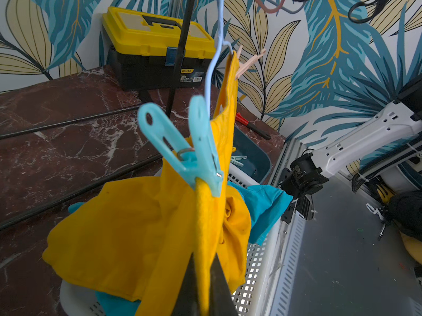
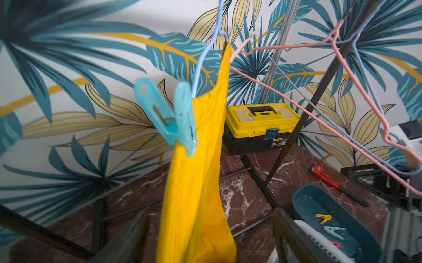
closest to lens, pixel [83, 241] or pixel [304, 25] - pixel [83, 241]
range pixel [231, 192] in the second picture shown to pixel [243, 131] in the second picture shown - 23.6 cm
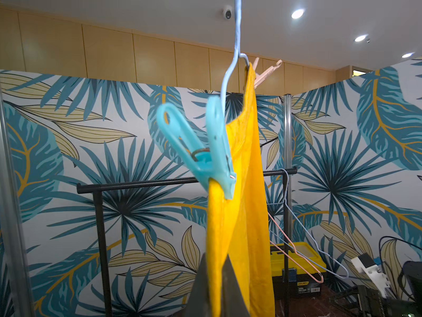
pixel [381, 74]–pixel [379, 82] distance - 2.3 cm
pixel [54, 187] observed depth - 60.9 cm
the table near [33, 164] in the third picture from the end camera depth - 36.9 cm
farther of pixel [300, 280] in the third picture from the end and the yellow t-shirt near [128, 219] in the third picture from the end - pixel [300, 280] in the third picture from the end
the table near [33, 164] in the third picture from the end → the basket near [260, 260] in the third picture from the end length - 51.2 cm
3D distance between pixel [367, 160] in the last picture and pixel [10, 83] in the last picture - 127.9 cm
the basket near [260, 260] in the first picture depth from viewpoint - 34.1 cm
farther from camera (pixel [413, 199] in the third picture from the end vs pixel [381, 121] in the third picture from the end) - pixel [413, 199] in the third picture from the end
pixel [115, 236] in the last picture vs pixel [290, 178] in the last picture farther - pixel [290, 178] in the last picture
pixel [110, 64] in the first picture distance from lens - 63.3 cm
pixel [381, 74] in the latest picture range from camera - 64.8 cm
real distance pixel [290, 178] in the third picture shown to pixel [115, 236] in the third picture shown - 95.7 cm
